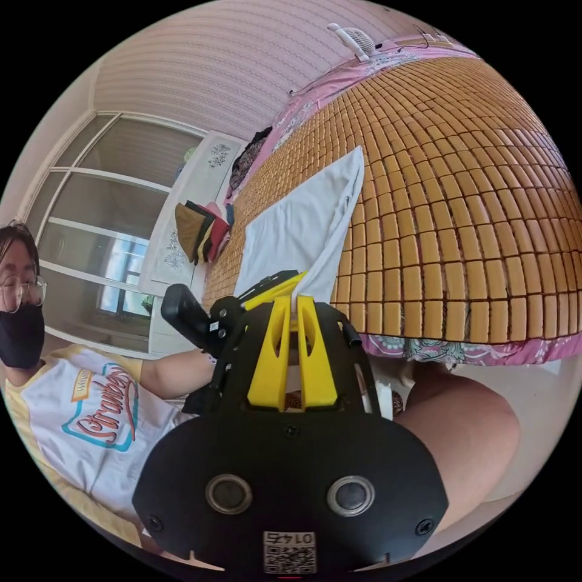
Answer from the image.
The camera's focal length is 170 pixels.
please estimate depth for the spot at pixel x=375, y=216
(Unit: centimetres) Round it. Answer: 20 centimetres.
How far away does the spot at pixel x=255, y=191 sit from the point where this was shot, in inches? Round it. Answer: 27 inches.
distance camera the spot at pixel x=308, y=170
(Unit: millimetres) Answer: 374 millimetres.
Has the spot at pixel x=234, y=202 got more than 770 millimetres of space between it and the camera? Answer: Yes.
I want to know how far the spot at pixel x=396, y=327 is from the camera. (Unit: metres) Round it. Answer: 0.16 metres.
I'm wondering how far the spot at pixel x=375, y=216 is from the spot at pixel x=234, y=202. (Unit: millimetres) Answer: 1121 millimetres.
